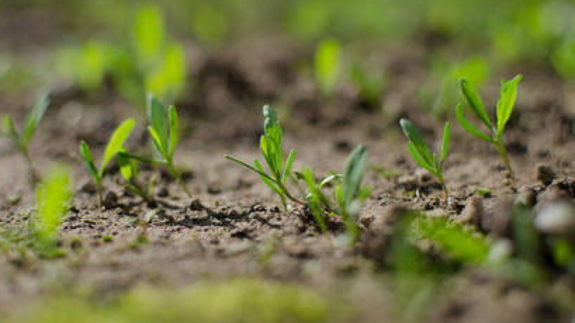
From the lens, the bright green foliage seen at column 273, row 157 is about 31.2 centimeters away.
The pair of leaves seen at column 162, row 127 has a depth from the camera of 33.0 centimeters.
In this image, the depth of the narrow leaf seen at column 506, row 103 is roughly 31.6 centimeters.
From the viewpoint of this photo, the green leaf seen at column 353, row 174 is 29.8 centimeters away.
